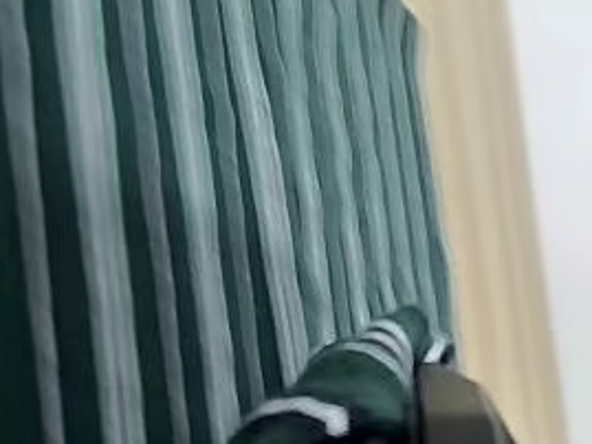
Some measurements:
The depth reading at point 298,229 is 25.0 centimetres.
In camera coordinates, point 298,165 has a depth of 25.9 centimetres.
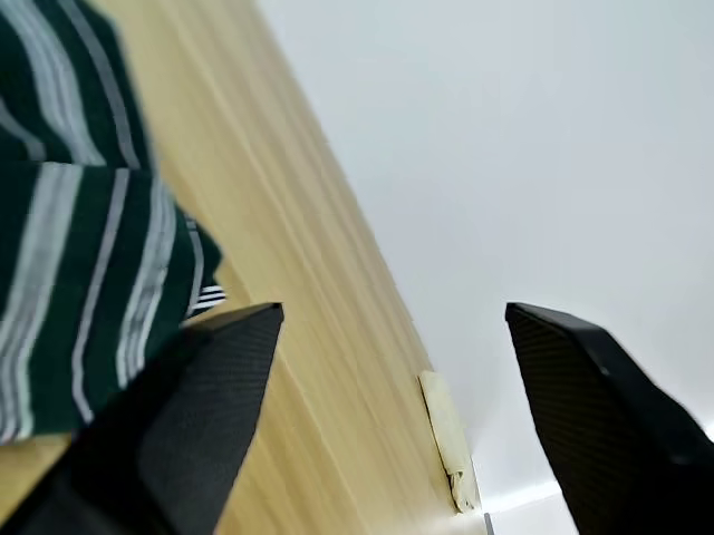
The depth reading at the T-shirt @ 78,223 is 12.1 centimetres.
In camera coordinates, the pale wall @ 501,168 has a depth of 59.4 centimetres.
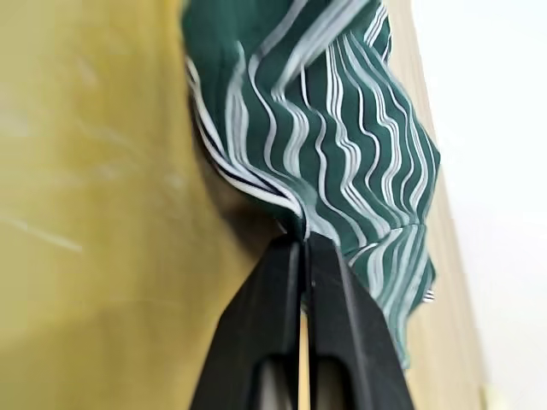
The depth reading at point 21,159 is 6.8 centimetres.
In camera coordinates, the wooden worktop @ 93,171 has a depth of 8.0 centimetres.
